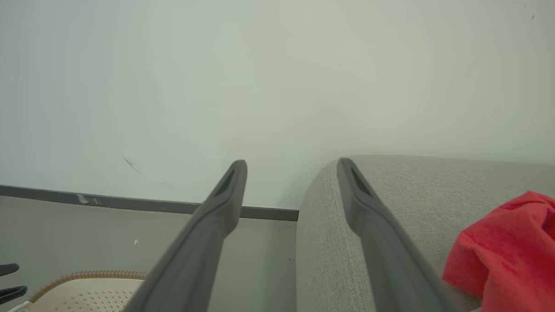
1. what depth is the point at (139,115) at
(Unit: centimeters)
51.0 cm
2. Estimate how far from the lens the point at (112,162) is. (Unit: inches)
23.3 in
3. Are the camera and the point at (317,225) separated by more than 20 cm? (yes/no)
yes
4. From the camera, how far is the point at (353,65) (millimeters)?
418 mm
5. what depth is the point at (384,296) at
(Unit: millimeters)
60 mm
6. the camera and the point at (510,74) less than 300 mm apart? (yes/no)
no
